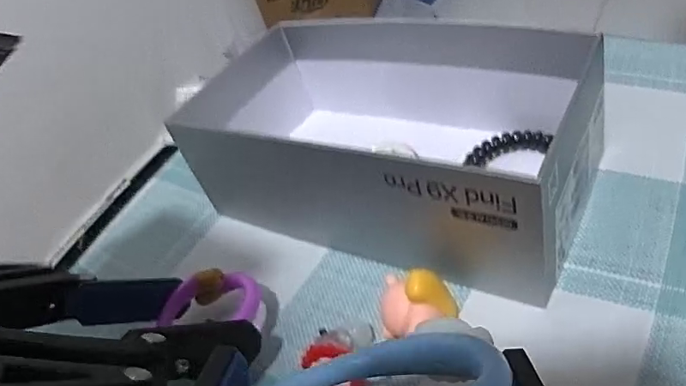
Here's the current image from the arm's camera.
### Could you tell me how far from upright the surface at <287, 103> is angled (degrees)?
3 deg

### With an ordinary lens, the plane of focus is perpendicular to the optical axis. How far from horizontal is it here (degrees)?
51 deg

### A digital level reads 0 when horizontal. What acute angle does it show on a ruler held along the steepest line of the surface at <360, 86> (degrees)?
86 deg

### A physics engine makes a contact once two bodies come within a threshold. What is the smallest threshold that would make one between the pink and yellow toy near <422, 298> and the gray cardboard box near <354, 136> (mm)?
11 millimeters

